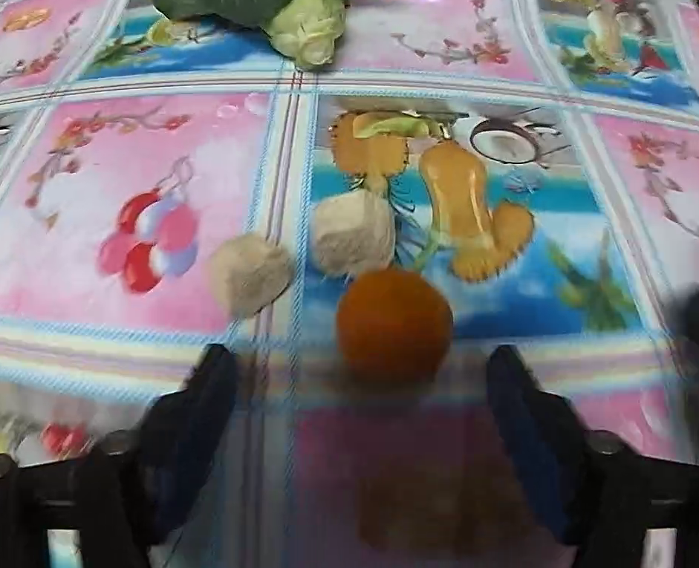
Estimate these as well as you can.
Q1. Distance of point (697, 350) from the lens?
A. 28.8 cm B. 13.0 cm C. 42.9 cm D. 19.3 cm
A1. B

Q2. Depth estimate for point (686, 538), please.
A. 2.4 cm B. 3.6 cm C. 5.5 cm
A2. C

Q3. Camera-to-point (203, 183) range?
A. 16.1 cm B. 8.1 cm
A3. A

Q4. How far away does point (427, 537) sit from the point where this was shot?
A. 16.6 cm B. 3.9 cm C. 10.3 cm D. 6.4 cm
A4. C

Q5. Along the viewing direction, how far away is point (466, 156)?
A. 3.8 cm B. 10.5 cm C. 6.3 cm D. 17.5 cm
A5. D

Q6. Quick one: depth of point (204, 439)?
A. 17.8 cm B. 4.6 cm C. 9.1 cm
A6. C

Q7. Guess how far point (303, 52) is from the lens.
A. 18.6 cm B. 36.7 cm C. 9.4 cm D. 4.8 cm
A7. A

